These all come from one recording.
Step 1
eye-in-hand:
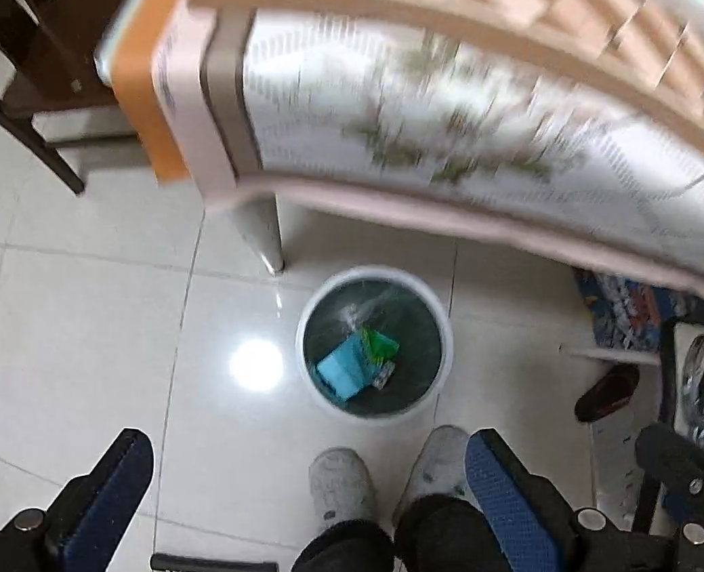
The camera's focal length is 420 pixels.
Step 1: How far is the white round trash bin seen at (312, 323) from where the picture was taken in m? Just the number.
0.683
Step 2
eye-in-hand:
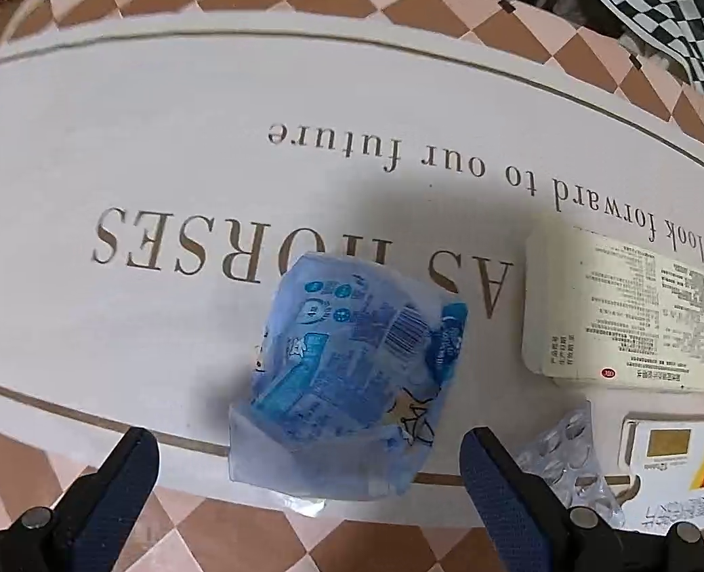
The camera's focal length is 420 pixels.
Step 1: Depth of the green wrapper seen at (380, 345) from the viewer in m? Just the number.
0.849
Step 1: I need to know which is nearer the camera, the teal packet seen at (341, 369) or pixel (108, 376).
teal packet seen at (341, 369)
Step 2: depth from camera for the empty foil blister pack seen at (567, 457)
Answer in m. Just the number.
0.167
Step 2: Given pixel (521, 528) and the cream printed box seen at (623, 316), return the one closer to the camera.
pixel (521, 528)
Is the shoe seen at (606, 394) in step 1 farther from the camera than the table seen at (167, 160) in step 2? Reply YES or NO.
YES
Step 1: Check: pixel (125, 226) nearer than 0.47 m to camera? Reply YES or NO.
NO
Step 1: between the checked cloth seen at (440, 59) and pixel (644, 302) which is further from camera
pixel (644, 302)
